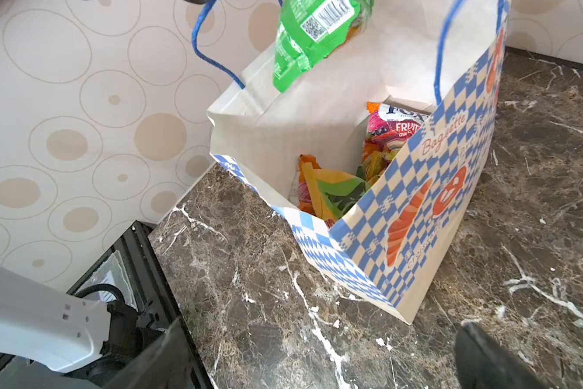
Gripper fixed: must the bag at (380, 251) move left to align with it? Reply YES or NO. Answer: YES
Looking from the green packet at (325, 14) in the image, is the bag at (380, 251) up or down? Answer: down
